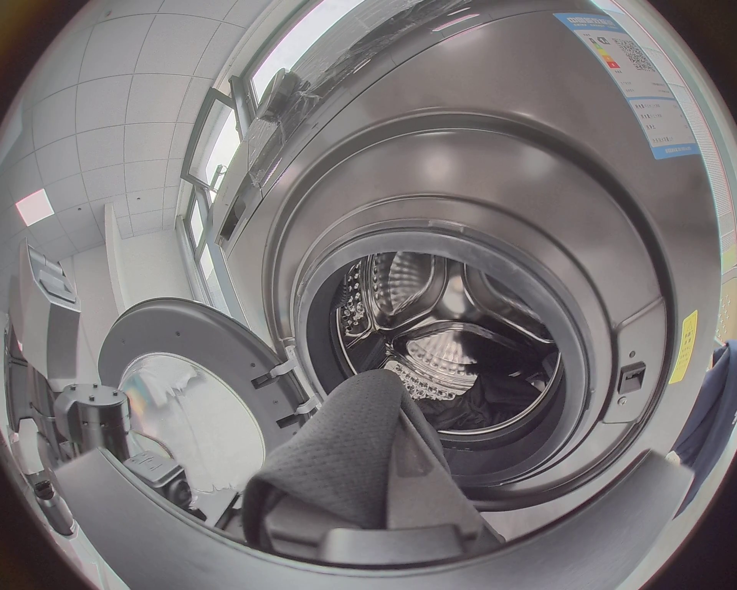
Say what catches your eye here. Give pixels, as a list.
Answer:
- cloth (345, 446)

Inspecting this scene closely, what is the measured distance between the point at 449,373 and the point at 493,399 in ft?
0.669

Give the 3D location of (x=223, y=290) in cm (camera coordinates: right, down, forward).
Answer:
(-181.2, -5.2, 213.1)

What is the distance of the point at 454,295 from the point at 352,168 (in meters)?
0.344

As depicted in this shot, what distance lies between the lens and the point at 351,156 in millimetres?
135

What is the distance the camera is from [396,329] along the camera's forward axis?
533 millimetres

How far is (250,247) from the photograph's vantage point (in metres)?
0.257

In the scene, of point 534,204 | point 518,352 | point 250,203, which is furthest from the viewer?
point 518,352

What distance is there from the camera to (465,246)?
113 millimetres

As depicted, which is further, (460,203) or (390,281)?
(390,281)

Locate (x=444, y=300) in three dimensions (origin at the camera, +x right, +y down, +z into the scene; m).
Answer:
(0.165, 0.013, 0.422)

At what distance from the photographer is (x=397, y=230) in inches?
5.36

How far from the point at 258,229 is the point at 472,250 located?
244 mm

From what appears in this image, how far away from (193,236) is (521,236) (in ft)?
14.081

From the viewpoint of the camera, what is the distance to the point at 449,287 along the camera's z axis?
1.326 feet

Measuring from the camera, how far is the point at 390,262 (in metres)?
0.493

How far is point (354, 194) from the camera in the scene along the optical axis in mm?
150

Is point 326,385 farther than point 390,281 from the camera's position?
No
